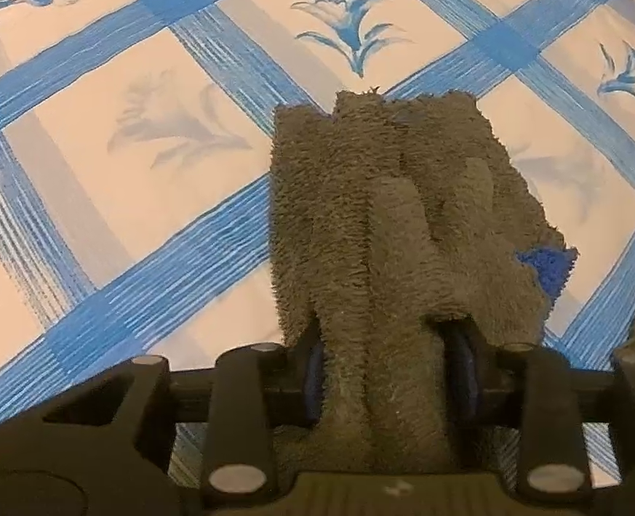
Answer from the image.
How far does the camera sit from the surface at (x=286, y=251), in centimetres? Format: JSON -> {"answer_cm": 16.1}
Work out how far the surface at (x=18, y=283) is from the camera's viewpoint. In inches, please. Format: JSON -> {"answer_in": 6.9}
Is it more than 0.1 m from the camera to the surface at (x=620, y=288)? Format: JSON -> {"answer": true}
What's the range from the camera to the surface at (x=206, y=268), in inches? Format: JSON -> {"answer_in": 7.3}
